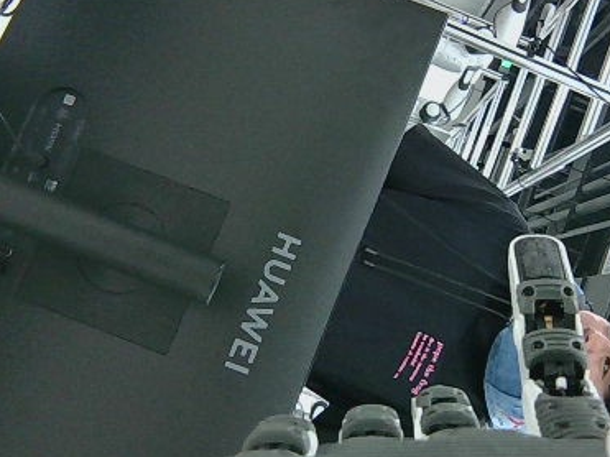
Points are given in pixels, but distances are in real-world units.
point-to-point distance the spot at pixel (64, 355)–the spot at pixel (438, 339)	797 millimeters
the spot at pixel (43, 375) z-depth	576 millimeters
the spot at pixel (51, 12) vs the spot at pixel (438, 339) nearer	the spot at pixel (51, 12)
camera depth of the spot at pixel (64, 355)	576 millimeters
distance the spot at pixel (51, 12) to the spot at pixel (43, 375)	281 millimeters
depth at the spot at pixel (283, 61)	601 millimeters
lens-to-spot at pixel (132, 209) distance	589 millimeters
